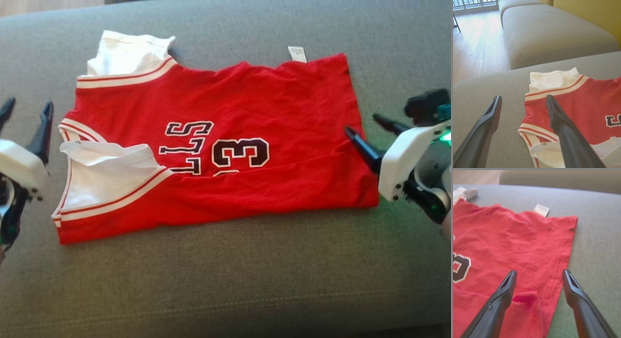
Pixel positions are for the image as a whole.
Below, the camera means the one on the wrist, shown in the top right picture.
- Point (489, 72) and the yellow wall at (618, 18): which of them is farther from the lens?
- Point (489, 72), I'd say.
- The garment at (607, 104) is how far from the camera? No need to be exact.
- Depth: 239 mm.
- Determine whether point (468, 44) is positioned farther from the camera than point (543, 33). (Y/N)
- Y
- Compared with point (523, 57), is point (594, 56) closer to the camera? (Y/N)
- Y
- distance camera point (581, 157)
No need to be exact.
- Roughly 55 mm from the viewpoint.
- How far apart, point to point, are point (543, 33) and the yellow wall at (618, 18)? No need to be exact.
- Roughly 412 mm.
